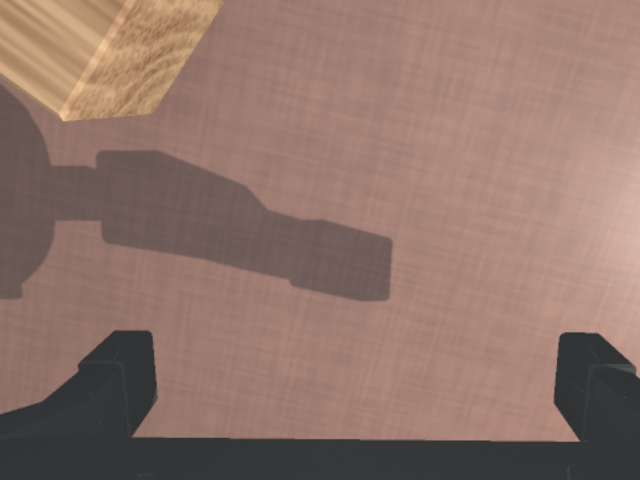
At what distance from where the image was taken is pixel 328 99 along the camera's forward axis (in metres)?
0.145

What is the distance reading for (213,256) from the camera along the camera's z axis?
0.520 feet

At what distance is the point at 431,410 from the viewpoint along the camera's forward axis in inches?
6.58

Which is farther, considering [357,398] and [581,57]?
[357,398]

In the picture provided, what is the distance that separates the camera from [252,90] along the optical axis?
0.145m

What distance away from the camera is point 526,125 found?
143mm

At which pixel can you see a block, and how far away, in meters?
(63, 8), 0.097 meters

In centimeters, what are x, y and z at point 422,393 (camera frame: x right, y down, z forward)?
(3.2, 4.8, 16.6)

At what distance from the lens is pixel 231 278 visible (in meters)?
0.160

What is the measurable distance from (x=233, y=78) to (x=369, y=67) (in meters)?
0.037

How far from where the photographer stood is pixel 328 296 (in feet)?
0.523

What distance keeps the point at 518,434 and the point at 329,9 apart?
5.45 inches

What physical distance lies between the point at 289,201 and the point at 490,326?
7.1 cm

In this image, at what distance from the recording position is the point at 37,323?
16.8 cm

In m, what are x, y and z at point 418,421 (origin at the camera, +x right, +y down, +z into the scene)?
(0.031, 0.057, 0.168)

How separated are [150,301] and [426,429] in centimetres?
9.4
